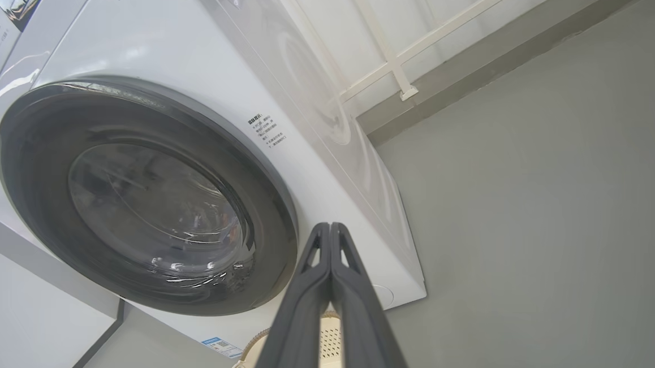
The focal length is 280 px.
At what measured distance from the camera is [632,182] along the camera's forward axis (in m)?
0.507

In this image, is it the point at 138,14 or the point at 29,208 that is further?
the point at 29,208

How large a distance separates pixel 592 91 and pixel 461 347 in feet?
2.483

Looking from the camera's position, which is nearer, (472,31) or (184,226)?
(184,226)

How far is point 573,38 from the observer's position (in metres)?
0.971

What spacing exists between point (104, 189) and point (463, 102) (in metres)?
1.149

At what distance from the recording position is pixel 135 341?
1227 millimetres

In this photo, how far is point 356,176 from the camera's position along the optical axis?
0.508 m

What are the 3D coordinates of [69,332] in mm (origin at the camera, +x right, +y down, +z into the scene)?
(-1408, 806, 1366)

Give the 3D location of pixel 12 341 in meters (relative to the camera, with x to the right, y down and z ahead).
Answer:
(-1.633, 0.810, 1.247)

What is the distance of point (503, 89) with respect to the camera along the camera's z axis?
0.998 meters

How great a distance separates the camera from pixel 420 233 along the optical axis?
727 mm

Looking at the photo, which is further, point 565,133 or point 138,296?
point 565,133

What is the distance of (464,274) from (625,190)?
0.330m

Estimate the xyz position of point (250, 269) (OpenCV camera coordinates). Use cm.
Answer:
(-14.1, 15.6, 49.0)

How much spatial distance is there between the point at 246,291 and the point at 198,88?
363 mm

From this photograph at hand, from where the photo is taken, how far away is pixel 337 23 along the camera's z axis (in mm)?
1158

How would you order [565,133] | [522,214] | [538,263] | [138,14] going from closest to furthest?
1. [138,14]
2. [538,263]
3. [522,214]
4. [565,133]

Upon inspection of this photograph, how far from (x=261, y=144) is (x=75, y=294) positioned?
5.747 ft

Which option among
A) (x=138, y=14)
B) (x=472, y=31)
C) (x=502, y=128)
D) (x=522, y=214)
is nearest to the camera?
(x=138, y=14)

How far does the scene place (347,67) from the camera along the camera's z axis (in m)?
1.246

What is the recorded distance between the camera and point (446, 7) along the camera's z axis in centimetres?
112.2

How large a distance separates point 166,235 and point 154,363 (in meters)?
0.816
